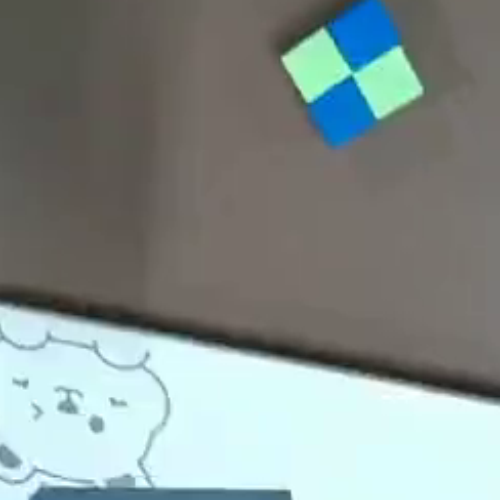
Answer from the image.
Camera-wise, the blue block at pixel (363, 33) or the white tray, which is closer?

blue block

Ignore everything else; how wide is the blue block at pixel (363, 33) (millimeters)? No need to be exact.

21

